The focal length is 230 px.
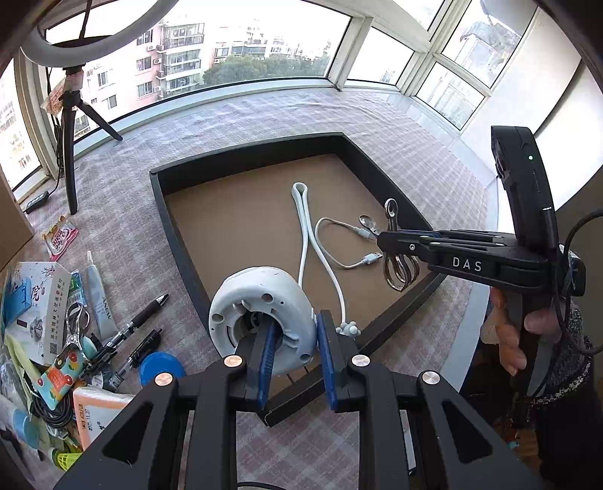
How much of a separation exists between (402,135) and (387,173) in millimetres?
295

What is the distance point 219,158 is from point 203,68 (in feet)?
1.078

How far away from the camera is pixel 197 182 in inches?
11.91

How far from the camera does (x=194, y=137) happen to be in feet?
1.186

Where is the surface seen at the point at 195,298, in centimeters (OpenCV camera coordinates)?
(-9.2, 3.8, 19.1)

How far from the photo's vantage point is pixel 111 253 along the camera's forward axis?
0.740 feet

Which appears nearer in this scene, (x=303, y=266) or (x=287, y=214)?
(x=303, y=266)

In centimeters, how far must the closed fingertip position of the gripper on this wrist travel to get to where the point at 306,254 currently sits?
16.8

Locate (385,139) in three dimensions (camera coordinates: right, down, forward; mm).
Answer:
(243, -322, 553)

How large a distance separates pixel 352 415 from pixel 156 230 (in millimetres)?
328

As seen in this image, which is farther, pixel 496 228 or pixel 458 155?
pixel 458 155

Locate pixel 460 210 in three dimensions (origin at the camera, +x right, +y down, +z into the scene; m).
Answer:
(0.434, -0.120, 0.499)

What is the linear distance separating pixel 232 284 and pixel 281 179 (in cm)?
28.2

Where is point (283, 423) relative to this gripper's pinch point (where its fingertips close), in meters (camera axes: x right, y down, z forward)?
(-0.014, 0.138, 0.064)

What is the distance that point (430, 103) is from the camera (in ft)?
3.340

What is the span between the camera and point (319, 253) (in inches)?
11.48

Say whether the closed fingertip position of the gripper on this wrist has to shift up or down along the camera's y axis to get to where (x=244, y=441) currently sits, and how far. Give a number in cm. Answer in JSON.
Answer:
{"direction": "down", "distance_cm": 15.2}

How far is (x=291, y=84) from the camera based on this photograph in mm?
569

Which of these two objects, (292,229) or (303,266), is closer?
(303,266)

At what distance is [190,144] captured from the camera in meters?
0.350

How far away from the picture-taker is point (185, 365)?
198 millimetres

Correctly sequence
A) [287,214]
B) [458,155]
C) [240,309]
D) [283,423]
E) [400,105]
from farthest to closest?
[400,105] > [458,155] > [287,214] > [283,423] > [240,309]

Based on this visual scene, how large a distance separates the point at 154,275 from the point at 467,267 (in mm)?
293

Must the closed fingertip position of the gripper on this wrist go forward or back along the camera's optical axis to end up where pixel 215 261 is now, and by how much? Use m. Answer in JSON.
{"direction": "forward", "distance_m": 0.130}

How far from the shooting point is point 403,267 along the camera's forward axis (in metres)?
0.191

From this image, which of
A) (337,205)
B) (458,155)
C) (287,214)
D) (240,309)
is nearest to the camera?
(240,309)

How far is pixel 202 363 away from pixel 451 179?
767 millimetres
